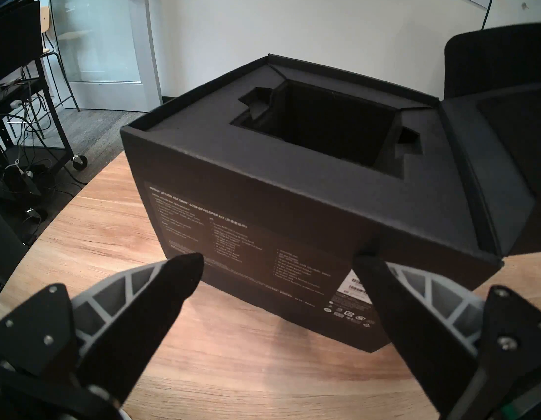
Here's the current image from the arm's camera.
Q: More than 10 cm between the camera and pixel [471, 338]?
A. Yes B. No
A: B.
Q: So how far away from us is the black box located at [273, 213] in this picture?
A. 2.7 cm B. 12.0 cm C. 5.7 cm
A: B.
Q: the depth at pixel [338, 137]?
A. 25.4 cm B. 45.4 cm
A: A.
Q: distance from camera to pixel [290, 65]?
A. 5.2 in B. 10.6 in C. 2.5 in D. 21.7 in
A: B.
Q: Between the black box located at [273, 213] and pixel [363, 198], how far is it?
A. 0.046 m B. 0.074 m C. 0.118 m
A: A.
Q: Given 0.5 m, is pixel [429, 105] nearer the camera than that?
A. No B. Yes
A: B.
